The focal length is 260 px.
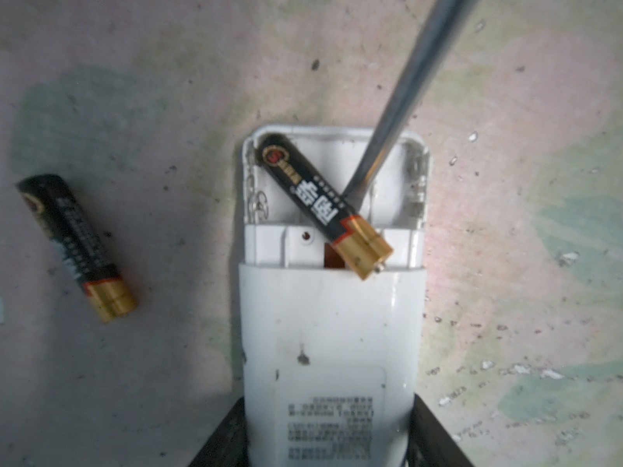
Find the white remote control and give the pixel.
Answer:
(331, 323)

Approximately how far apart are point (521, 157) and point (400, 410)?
82 mm

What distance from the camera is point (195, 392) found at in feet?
0.31

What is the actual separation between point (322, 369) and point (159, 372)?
62mm

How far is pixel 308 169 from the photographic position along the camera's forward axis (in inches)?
2.77

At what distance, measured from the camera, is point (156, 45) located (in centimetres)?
8.1

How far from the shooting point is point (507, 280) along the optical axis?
0.08 meters

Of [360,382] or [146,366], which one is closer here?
[360,382]

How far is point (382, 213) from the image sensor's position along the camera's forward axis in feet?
0.27

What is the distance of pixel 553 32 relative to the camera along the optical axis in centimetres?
7.5

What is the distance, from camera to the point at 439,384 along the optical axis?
90 millimetres

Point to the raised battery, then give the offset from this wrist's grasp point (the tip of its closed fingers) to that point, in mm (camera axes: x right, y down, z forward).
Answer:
(323,207), offset (-1, -64, -22)

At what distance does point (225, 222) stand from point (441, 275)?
73 mm

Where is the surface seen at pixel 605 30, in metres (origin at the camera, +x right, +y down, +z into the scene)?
(0.084, -0.054, 0.075)

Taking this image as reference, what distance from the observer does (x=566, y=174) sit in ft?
0.26

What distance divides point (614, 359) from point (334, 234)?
11.5 cm

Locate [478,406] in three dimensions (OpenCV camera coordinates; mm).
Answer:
(63, 61, 91)
